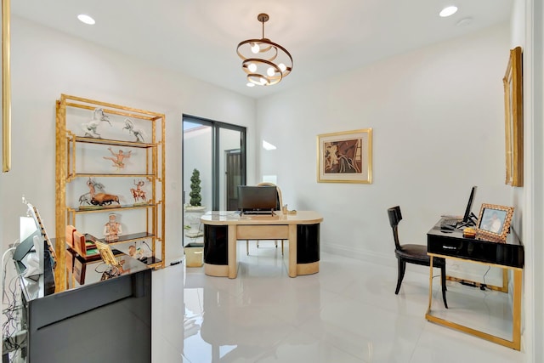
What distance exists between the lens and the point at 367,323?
221 centimetres

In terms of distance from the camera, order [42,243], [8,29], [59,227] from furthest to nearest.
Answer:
[59,227] → [42,243] → [8,29]

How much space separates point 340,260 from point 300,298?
4.68 feet

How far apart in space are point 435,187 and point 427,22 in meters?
1.89

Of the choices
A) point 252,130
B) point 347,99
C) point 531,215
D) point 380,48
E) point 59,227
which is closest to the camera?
point 531,215

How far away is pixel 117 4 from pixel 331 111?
307 centimetres

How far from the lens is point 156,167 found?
3648mm

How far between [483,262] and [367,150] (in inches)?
84.9

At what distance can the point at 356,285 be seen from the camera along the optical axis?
9.86ft

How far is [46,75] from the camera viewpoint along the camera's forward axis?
9.27 feet

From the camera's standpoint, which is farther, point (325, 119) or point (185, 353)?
point (325, 119)

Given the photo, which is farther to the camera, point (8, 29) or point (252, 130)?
point (252, 130)

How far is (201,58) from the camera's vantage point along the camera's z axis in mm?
3592

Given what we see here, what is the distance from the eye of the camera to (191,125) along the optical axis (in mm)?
4367

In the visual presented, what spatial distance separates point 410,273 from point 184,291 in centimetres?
285

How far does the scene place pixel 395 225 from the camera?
2.74m

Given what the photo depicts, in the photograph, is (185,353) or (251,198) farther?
(251,198)

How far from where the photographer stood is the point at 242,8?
251 cm

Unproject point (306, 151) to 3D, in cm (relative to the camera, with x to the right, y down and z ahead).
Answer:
(61, -53, 456)

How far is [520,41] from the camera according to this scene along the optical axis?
2016mm

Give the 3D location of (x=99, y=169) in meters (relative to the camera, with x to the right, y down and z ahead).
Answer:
(-2.21, -0.15, 3.28)

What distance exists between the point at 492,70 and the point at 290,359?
11.7ft

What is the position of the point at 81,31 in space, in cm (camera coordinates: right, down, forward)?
(-219, -172, 295)
